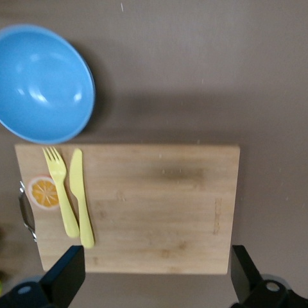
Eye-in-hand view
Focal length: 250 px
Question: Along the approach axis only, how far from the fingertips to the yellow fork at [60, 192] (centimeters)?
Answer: Approximately 21.5cm.

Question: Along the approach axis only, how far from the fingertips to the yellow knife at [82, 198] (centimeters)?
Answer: Approximately 22.3cm.

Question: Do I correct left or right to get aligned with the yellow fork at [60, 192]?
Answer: That's left.

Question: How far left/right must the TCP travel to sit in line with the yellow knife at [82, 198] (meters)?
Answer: 0.134m to the left, approximately.

